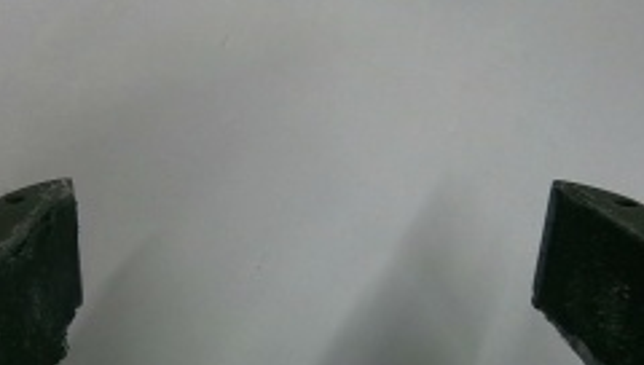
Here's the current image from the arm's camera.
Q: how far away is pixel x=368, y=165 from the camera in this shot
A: 14.0cm
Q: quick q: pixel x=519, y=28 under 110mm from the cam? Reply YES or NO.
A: NO
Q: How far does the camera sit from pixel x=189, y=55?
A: 14.3cm
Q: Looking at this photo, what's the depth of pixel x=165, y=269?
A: 11.6cm
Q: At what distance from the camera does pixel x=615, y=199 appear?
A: 9.0cm
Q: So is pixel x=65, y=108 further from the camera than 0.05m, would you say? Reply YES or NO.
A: YES
